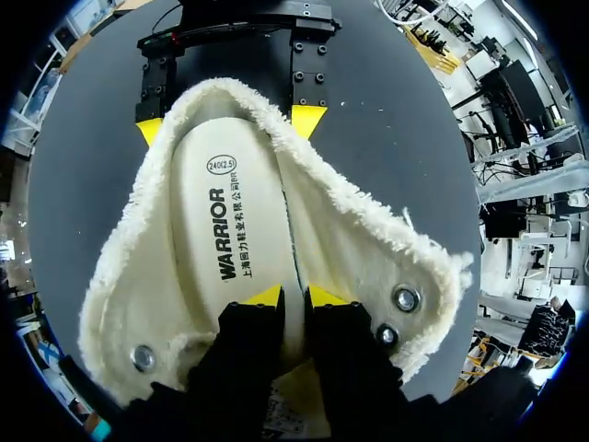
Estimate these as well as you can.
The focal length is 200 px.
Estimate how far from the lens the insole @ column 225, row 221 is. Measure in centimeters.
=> approximately 9.7 cm
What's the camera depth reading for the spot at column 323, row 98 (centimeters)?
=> approximately 9.4 cm
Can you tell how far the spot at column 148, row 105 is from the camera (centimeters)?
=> approximately 7.7 cm
